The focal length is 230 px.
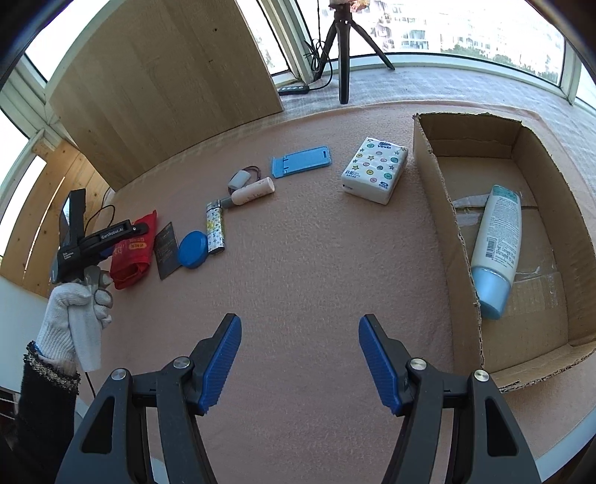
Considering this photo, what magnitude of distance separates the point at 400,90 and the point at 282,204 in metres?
0.317

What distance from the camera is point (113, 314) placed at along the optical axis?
1.003 feet

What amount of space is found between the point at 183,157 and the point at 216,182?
6.84 inches

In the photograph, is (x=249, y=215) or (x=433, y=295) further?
(x=249, y=215)

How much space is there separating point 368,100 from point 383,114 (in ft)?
0.190

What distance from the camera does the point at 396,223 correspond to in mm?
213

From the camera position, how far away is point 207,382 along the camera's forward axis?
6.5 cm

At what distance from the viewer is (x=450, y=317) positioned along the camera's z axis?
16.4 cm

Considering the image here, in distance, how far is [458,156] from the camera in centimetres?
21.2

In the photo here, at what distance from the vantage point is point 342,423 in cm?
15.8

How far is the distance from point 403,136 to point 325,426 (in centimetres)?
34.6

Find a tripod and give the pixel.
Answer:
[345, 48]

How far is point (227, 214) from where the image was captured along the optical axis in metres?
0.290

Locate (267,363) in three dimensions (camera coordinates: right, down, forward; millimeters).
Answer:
(-30, 99, 200)

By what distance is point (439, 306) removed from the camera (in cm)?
17.2

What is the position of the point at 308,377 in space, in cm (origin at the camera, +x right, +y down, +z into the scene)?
(0.9, 10.5, 18.4)

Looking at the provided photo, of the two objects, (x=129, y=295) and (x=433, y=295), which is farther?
(x=129, y=295)

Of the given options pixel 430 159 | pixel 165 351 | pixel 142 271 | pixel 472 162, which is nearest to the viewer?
pixel 430 159
